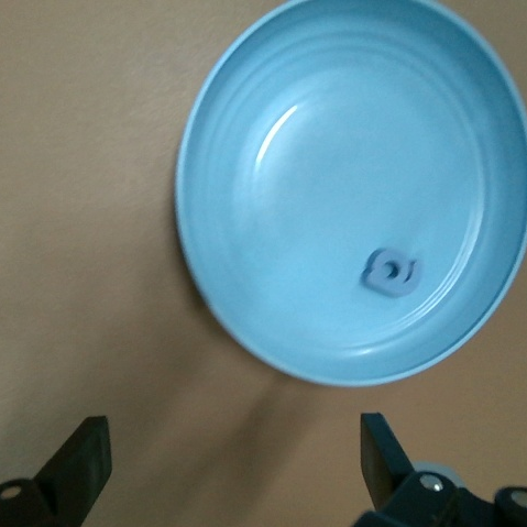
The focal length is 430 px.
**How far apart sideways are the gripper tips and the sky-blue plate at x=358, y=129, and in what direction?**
right: 6.2 cm

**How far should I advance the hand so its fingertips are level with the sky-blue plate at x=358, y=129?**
7.8 cm

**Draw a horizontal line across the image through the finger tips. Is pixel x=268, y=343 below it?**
no

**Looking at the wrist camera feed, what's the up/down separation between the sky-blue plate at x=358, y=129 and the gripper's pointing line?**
up: 12.5 cm

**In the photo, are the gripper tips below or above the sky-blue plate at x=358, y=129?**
below

